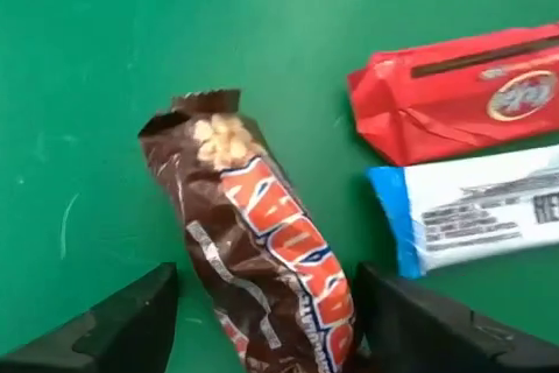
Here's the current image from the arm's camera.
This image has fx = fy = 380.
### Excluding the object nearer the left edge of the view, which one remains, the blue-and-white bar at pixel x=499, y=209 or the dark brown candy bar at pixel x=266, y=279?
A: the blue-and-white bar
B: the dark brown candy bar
A

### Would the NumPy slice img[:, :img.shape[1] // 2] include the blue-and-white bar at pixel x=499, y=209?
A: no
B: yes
A

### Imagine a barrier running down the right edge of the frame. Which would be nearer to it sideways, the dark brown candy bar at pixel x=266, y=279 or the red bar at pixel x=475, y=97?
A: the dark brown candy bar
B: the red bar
B

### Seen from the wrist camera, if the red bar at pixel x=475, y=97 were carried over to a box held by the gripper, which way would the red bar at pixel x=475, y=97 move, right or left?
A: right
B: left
B

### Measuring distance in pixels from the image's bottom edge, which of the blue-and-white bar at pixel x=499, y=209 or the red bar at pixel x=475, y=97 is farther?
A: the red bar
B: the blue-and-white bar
A

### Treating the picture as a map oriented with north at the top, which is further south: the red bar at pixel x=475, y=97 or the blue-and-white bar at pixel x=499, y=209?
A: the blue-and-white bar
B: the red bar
A

